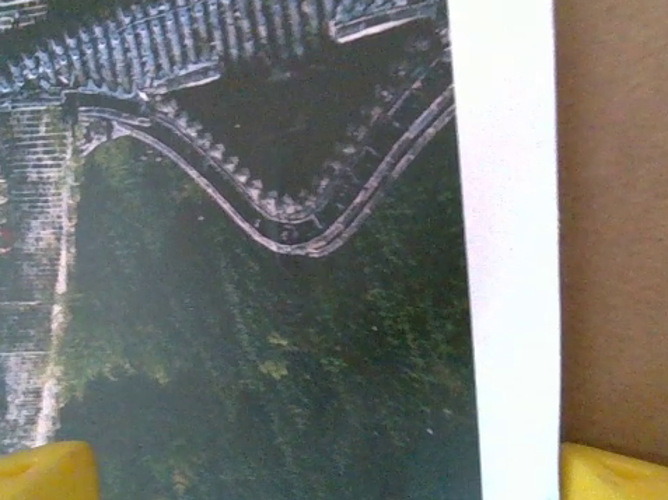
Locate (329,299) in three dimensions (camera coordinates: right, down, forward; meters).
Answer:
(-0.001, 0.009, 0.103)

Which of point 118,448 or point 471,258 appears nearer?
point 471,258

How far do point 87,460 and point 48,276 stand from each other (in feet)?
0.162

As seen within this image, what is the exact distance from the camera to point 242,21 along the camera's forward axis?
0.097 metres

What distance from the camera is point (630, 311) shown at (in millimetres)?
84

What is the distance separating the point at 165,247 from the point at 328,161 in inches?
1.51

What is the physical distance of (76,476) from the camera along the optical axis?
3.31 inches

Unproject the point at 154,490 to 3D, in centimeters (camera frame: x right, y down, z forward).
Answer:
(-4.1, 5.5, 12.3)

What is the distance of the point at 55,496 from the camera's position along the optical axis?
7.7cm

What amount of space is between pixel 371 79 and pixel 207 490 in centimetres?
9.2

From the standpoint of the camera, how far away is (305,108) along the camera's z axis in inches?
3.83

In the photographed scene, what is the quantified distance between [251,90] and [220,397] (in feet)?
0.204

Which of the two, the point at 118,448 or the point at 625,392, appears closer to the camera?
the point at 625,392

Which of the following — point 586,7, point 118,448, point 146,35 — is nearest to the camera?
point 586,7

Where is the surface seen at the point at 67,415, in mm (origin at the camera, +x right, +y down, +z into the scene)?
(-62, 39, 125)

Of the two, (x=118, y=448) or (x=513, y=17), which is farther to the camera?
(x=118, y=448)

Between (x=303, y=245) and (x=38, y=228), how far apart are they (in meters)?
0.062

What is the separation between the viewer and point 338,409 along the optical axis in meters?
0.106

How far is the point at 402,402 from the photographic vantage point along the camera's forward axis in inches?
3.99

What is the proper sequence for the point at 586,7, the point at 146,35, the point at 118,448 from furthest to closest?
the point at 118,448 > the point at 146,35 > the point at 586,7

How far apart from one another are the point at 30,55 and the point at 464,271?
96 mm

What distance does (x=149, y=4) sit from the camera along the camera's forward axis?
100 millimetres

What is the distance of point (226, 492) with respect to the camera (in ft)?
0.383
